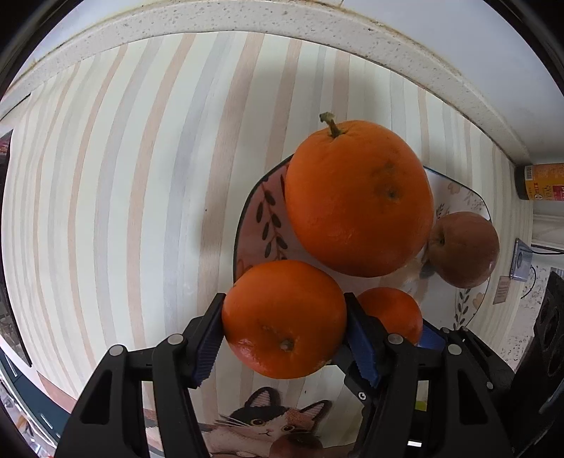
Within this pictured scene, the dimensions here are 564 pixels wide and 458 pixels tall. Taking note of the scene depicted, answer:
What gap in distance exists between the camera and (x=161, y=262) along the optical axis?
0.144 meters

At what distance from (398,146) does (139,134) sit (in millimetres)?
177

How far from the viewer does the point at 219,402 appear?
0.164 meters

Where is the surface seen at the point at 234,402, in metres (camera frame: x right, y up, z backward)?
(-0.049, -0.162, -0.166)

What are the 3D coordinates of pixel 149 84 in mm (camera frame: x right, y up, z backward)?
(-115, 133, -123)

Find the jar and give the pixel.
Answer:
[541, 181]

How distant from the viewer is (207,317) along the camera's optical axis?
91 millimetres

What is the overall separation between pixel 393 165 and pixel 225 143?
0.116m

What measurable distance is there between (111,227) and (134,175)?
0.046 metres

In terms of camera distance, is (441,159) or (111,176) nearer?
(111,176)

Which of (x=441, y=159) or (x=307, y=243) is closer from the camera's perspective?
(x=307, y=243)

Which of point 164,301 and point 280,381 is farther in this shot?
point 280,381

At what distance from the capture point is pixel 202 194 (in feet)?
0.470

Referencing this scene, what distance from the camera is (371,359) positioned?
2.66 inches

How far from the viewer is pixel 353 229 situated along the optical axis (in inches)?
3.19

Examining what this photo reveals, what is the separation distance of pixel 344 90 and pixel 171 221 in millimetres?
176

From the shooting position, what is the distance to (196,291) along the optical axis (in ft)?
0.493

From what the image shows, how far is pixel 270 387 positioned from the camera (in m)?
0.169
